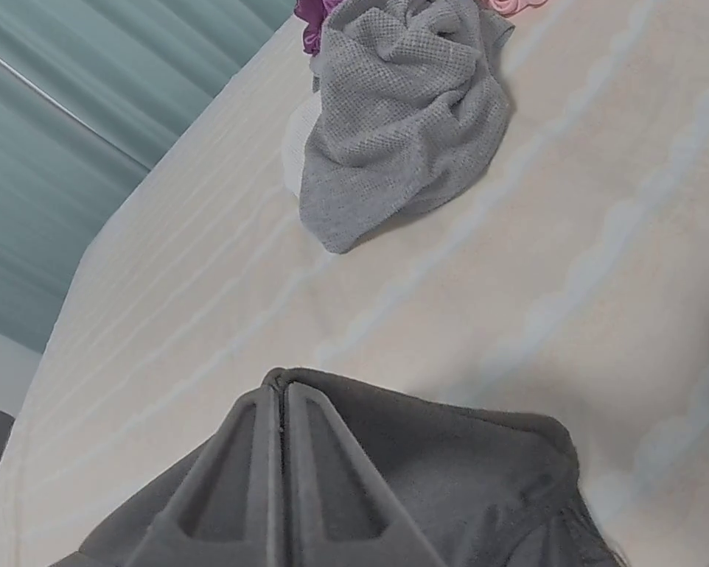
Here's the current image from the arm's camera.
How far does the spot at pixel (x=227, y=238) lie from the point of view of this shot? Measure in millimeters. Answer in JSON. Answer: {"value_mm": 439}
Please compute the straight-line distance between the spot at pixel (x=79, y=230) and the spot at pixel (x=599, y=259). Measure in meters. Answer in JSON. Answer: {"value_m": 1.874}
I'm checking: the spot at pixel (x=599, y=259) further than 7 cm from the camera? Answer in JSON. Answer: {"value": true}
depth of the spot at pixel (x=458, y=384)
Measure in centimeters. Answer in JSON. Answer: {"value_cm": 19.3}
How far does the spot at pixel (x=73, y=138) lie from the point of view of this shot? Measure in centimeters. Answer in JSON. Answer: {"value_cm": 117.5}
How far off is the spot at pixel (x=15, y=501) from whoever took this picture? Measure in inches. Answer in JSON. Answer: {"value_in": 19.1}
